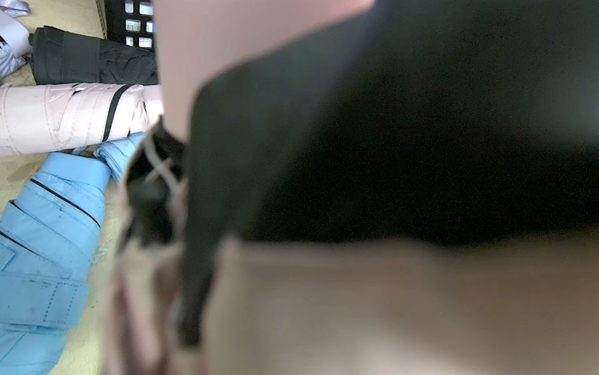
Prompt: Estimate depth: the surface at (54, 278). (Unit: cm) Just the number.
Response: 16.8

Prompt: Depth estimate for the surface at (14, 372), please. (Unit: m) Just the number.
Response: 0.142

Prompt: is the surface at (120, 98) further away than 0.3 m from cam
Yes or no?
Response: no

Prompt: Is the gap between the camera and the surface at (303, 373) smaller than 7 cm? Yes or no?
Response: yes

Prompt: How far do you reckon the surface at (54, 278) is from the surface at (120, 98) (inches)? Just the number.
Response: 5.8

